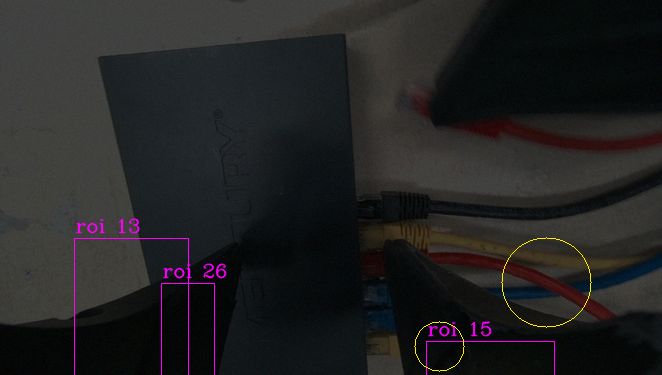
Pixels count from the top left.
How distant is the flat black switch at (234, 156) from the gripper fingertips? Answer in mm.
I'd put it at 52 millimetres.
